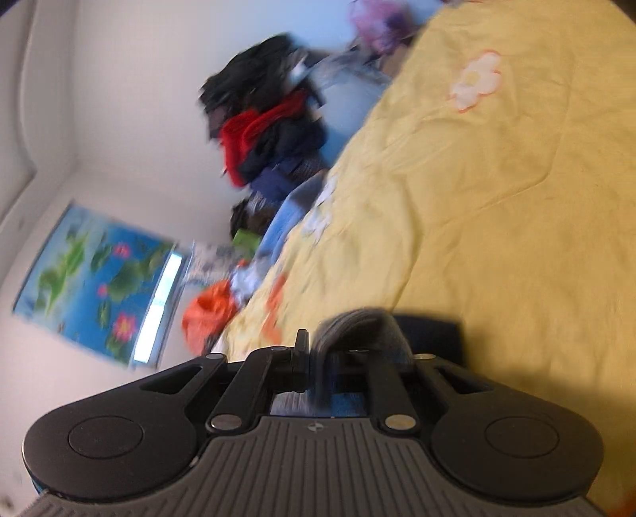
Q1. Ranking the spot at pixel (100, 208) and the spot at pixel (191, 28) by distance from the camera, which comes out farther?
A: the spot at pixel (191, 28)
B: the spot at pixel (100, 208)
A1. B

Q2. Distance of the spot at pixel (383, 28) from the lens?
A: 190 cm
B: 67 cm
C: 113 cm
D: 319 cm
A2. C

Q3. In this picture, how far from the camera is the spot at pixel (512, 296)?
A: 6 cm
B: 12 cm
C: 16 cm
D: 8 cm
A3. B

